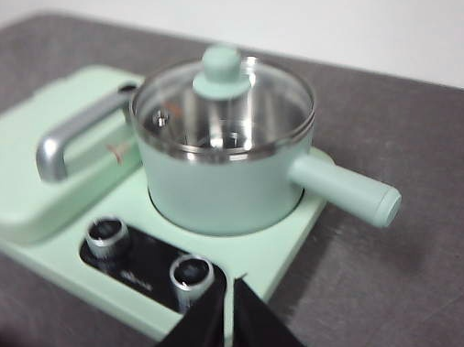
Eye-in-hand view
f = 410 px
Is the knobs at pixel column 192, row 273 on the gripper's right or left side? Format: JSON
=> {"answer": "left"}
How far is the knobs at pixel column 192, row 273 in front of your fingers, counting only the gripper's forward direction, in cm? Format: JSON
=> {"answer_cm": 15.9}
